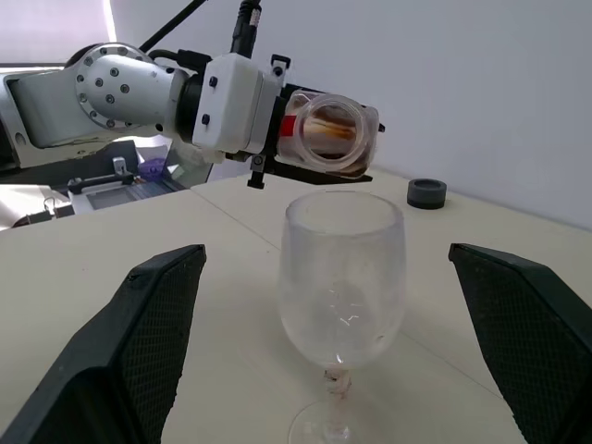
Seen from the camera, which is farther off, pixel [324, 157] or pixel [517, 388]? pixel [324, 157]
I want to know how far pixel [21, 73] is from the camera. I need it in meters. Number only. 0.231
How far does the camera sit from pixel [61, 125]? I need it in meters. Number only. 0.238
What's the distance from my viewpoint to pixel [543, 313]? I need it in meters. Number only. 0.067
Which is the more distant of pixel [565, 345] and pixel [277, 114]? pixel [277, 114]
Give an estimate of the distance between pixel [277, 114] and pixel [21, 73]. I need it in meters. Number only. 0.166
Say how far pixel [565, 345] is from pixel [324, 157]. I need it in meters. Number only. 0.165
